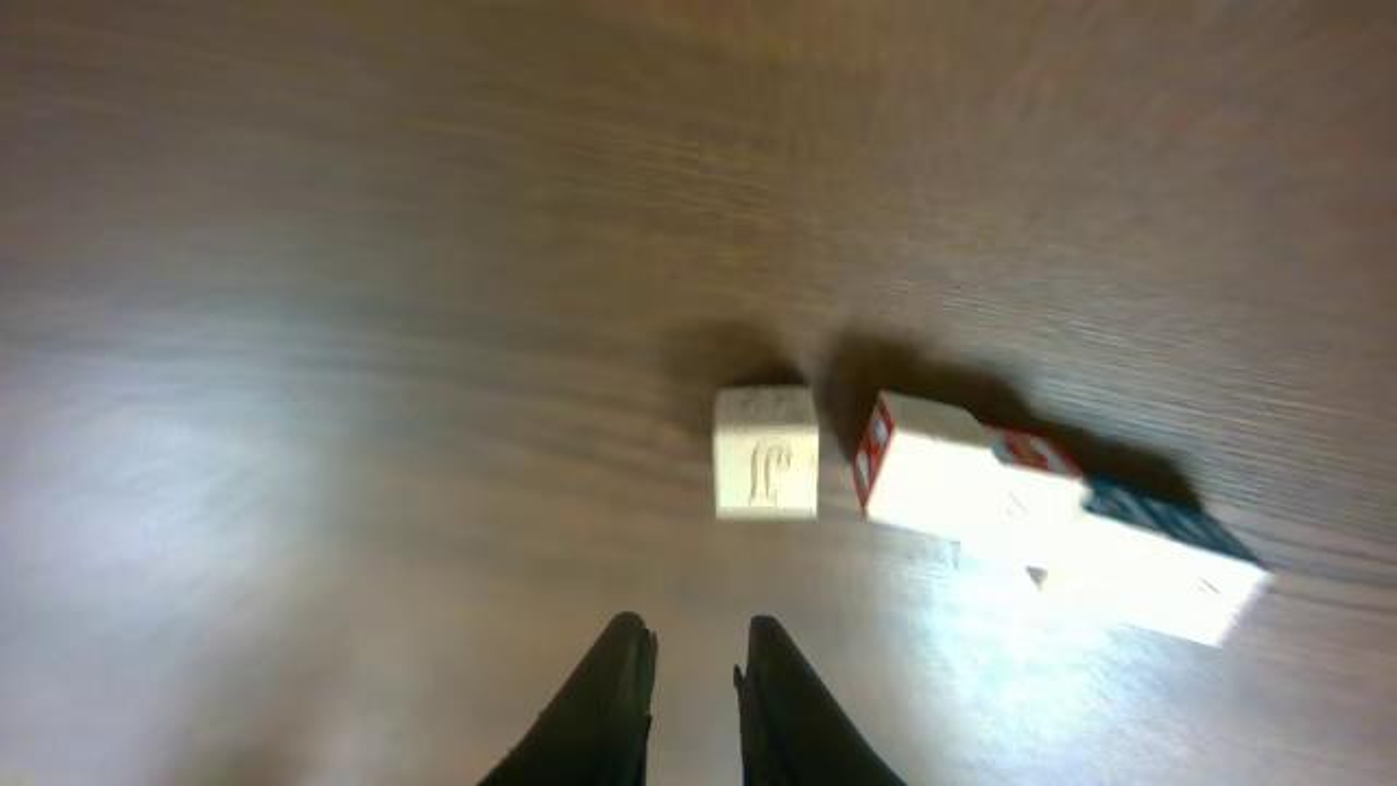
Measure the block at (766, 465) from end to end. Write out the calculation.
True size ≈ 4.1 cm
Opposite edges: (766, 387), (766, 518)
Apparent size = 518 - 387 = 131 px
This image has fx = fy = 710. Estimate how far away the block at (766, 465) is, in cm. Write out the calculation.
Distance = focal length * true size / apparent size = 710 * 4.1 / 131 = 22.2 cm
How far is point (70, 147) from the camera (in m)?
0.217
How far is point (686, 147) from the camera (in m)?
0.204
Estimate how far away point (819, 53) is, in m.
0.192
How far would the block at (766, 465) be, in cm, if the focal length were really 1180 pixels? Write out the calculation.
Distance = focal length * true size / apparent size = 1180 * 4.1 / 131 = 36.9 cm
